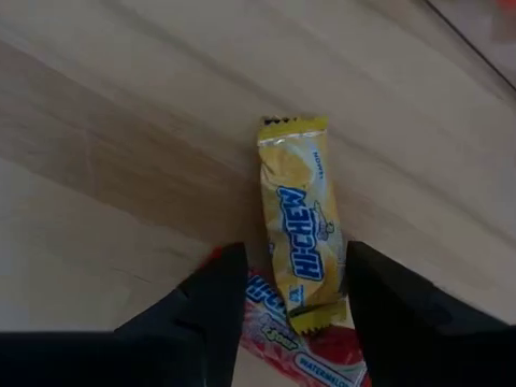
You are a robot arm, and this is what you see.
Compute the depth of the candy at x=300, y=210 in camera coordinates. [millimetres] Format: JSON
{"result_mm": 98}
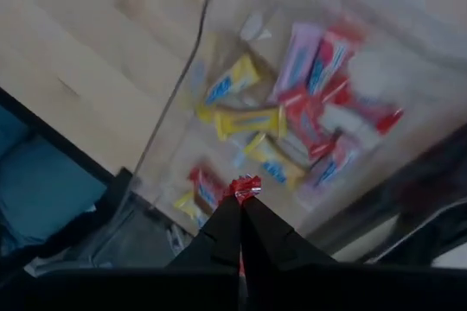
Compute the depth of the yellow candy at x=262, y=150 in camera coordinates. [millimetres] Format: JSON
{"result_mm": 258}
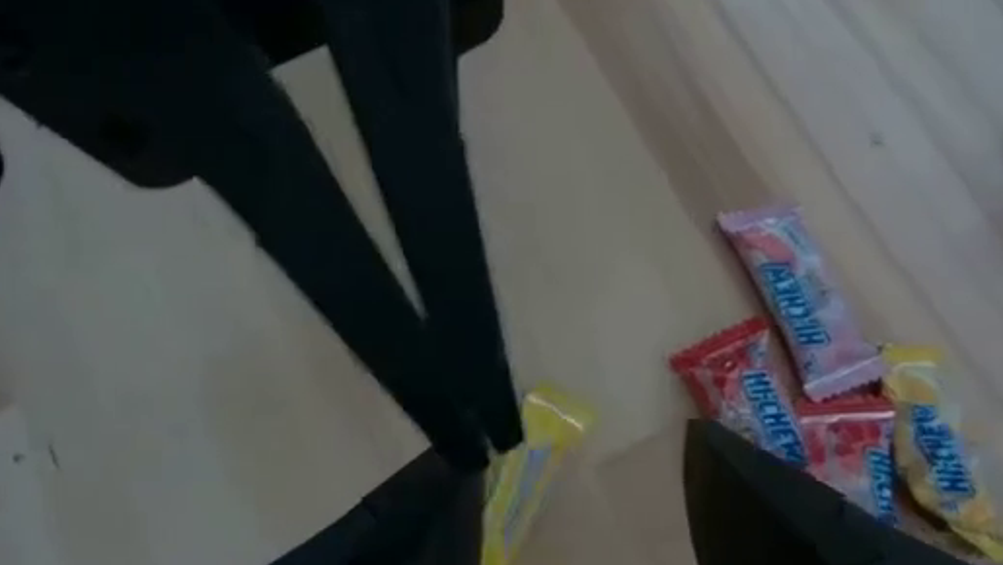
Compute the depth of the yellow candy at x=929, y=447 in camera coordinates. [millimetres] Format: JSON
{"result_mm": 167}
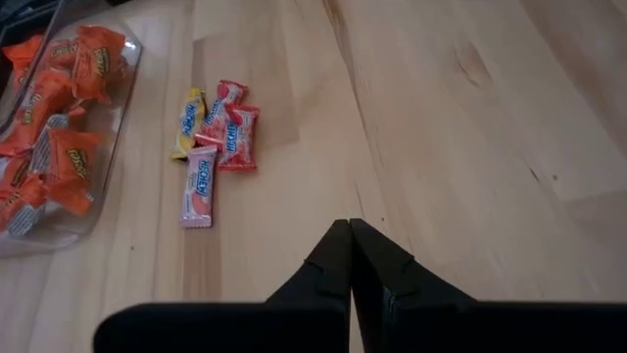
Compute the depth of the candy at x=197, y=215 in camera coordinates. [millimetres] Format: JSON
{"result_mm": 221}
